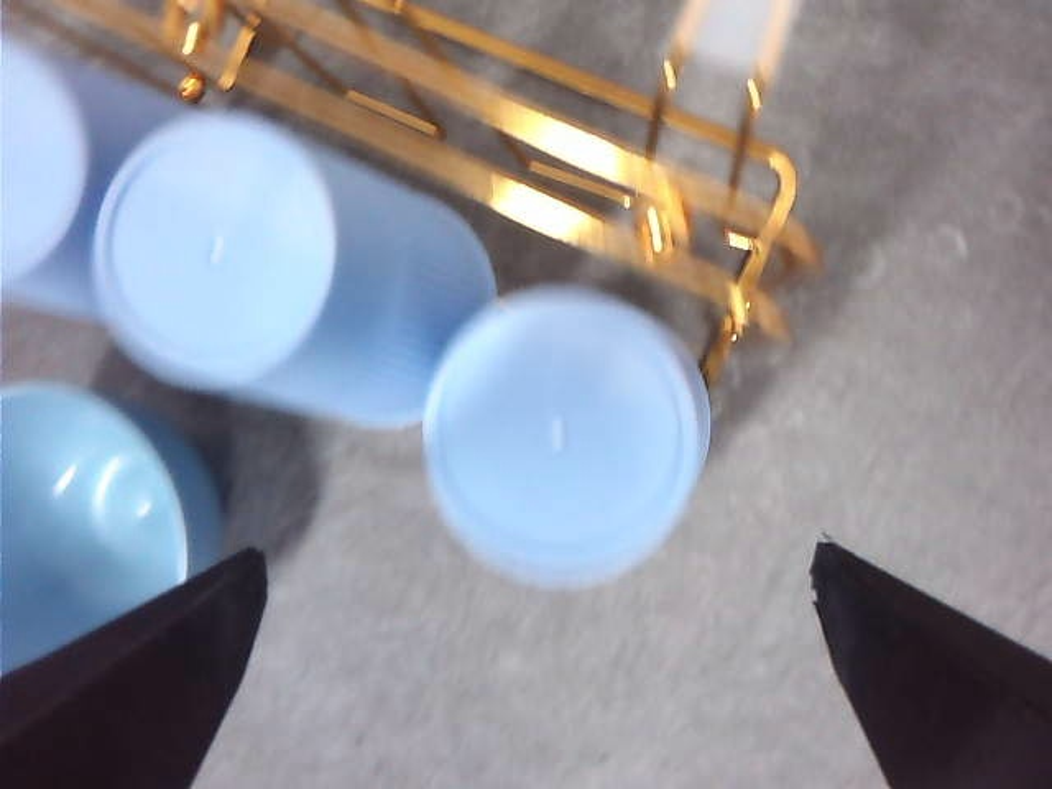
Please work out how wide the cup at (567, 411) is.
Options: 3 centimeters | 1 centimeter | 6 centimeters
6 centimeters
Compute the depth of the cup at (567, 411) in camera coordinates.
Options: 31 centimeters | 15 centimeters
15 centimeters
